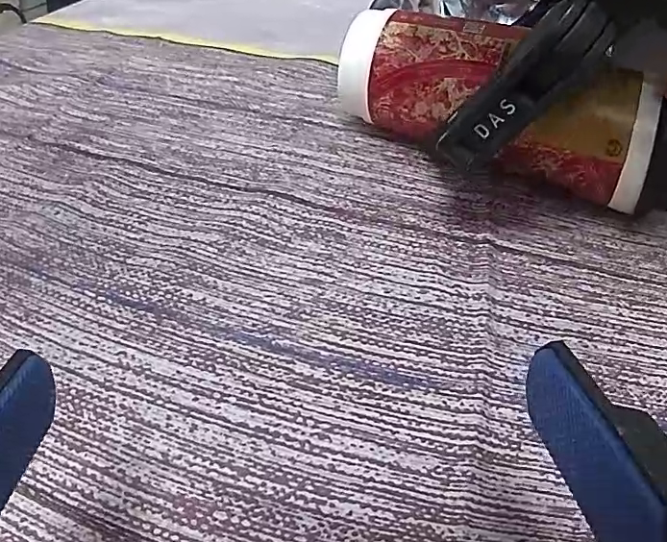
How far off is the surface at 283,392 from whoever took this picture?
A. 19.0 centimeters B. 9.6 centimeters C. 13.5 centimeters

A

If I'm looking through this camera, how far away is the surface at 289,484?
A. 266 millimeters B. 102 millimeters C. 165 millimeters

C

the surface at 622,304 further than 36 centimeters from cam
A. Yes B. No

B

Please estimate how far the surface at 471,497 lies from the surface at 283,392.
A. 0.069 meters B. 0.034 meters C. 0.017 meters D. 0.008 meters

A

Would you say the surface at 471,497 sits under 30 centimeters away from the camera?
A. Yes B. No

A

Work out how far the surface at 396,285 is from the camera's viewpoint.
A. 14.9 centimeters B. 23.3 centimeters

B

